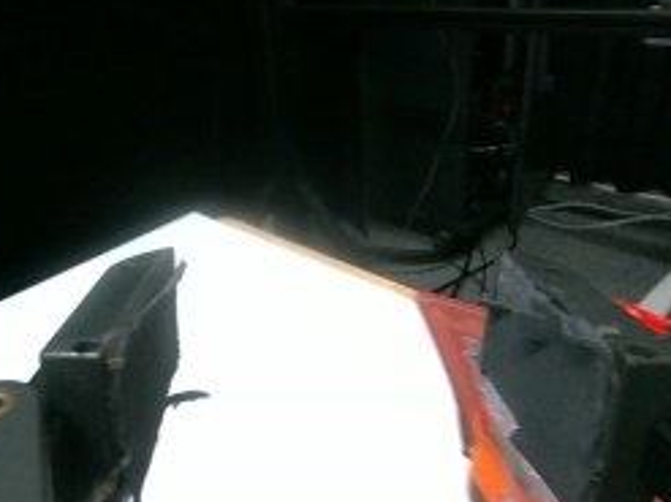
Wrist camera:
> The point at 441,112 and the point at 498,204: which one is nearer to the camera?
point at 441,112
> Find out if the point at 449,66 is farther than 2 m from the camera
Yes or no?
No
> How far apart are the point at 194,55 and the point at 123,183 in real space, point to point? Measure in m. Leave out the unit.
0.38
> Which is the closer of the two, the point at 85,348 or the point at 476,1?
point at 85,348
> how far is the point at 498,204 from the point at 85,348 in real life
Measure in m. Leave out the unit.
1.99
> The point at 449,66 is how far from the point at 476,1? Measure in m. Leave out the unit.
0.17
